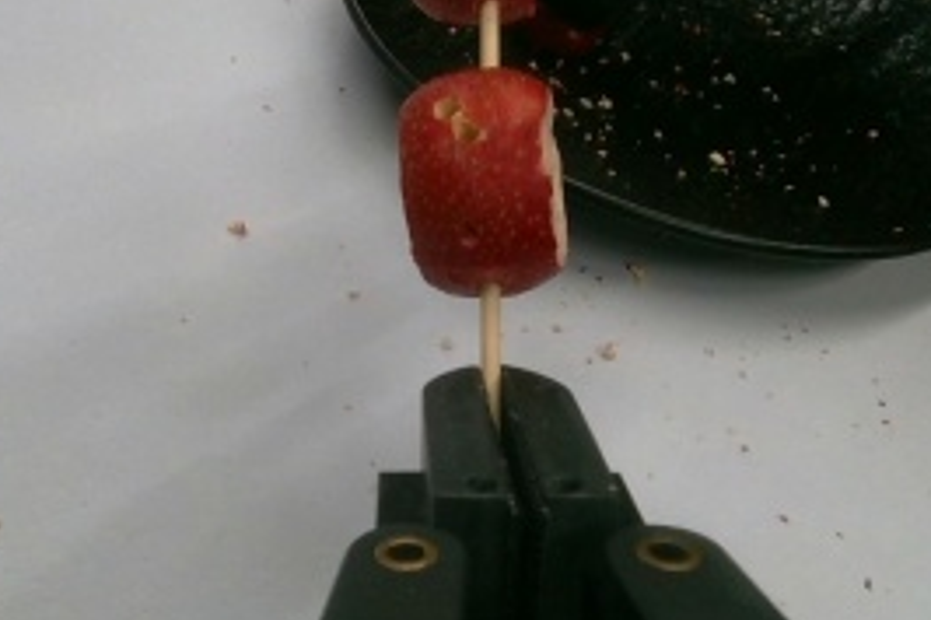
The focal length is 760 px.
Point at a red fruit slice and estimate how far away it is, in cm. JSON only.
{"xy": [477, 152], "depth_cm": 8.3}
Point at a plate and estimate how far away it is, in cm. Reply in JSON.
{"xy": [792, 120], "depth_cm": 22.5}
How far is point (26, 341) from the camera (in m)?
0.15
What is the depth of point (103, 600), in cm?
12.5
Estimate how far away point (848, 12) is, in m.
0.26
